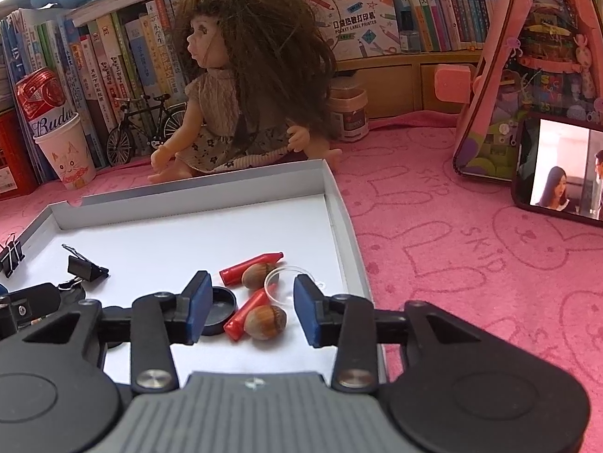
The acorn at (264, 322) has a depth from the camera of 18 cm.
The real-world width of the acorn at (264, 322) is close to 2 cm.
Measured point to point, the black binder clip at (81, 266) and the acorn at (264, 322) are 16 cm apart.
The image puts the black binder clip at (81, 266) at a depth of 25 cm.
